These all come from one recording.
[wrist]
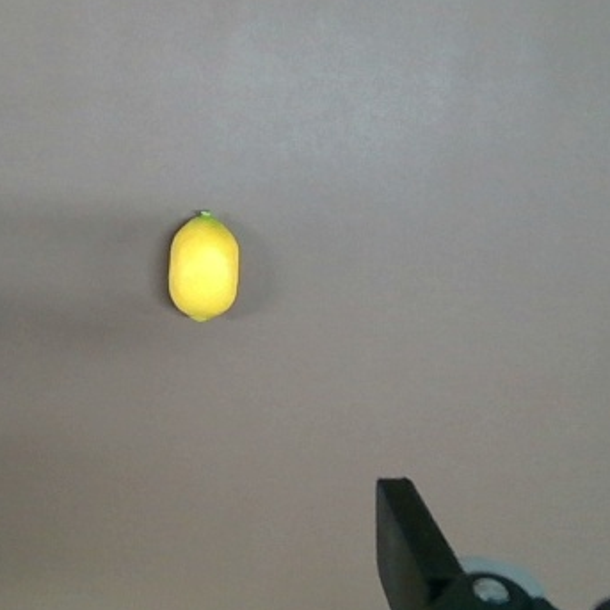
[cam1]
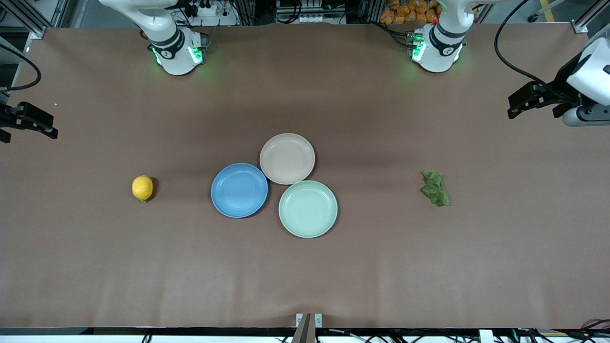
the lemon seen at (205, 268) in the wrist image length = 9cm
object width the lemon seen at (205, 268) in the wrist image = 6cm
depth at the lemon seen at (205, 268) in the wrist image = 56cm
